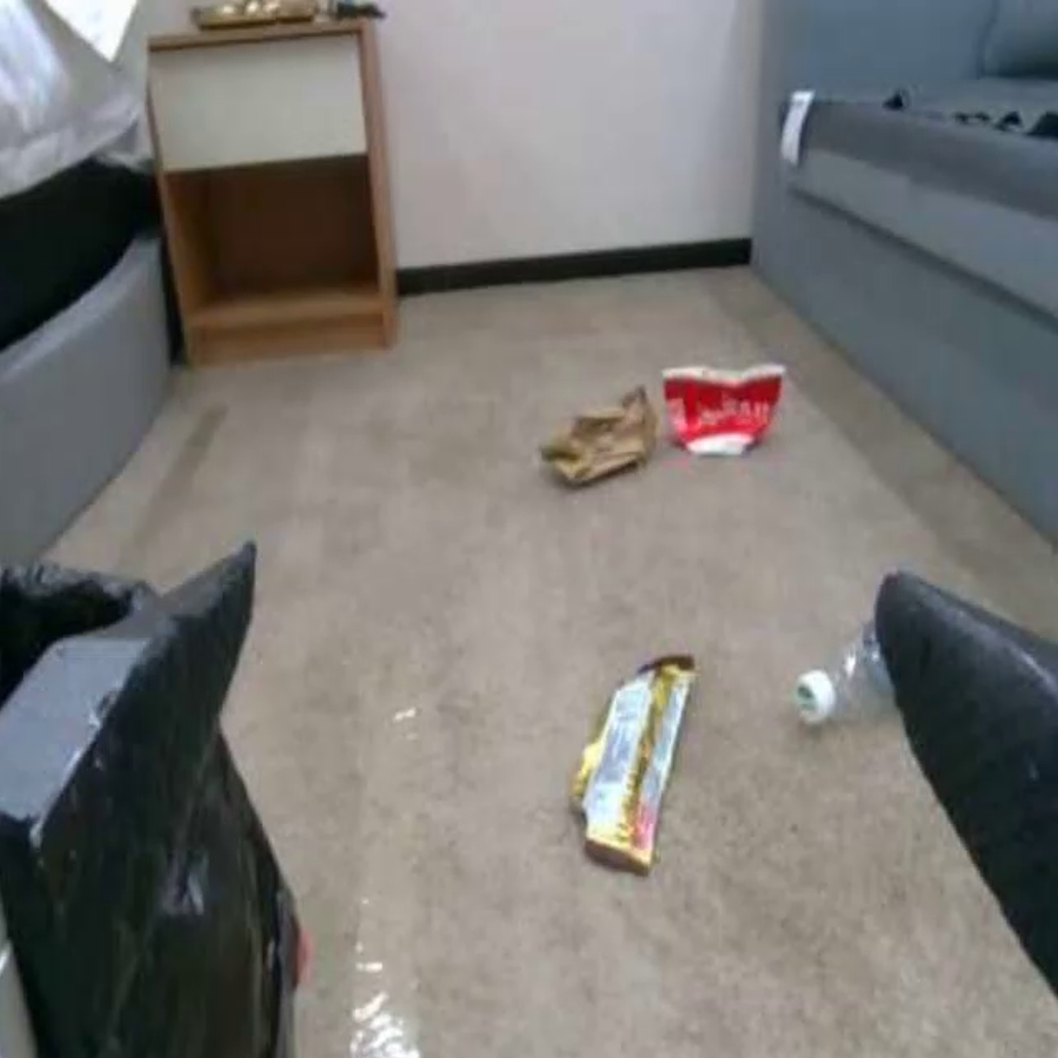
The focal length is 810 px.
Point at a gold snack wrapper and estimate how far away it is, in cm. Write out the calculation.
Pixel: (620, 783)
Opposite edges: (604, 861), (649, 665)
Span in the image = sqrt((649 - 604)**2 + (861 - 665)**2) = 201 px
Physical span ~ 17.5 cm
Depth = focal length * physical span / span in the image = 810 * 17.5 / 201 = 70.5 cm
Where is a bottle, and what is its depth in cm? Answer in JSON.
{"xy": [852, 691], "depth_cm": 72.0}
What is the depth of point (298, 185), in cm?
168.6
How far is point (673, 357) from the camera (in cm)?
146.5
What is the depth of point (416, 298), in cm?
187.1
